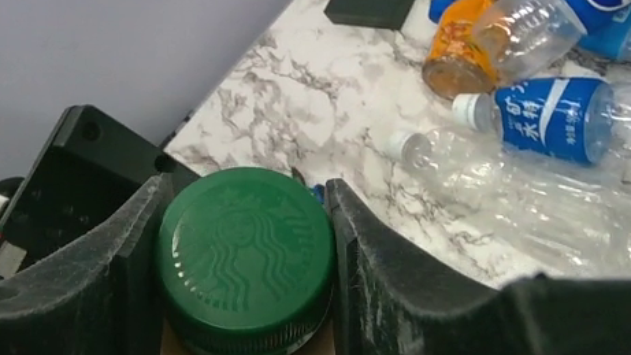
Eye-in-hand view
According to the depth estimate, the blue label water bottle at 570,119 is 37.9 cm from the camera.
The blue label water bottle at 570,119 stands 6.3 cm high.
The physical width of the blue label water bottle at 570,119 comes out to 5.3 cm.
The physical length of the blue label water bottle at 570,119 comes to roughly 11.5 cm.
